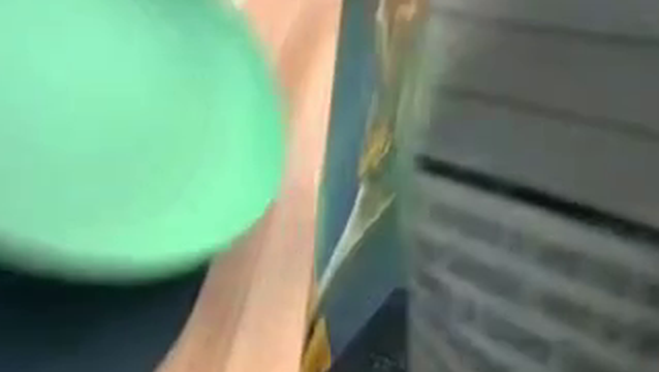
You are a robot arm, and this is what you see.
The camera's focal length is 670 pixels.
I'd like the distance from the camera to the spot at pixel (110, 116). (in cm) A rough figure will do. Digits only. 38
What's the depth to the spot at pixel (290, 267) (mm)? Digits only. 434
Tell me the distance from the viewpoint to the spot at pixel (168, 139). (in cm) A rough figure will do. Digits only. 40
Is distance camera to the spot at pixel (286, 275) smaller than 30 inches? yep
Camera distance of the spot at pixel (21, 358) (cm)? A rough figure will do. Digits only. 29
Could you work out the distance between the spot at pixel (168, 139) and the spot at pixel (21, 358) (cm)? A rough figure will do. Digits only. 16
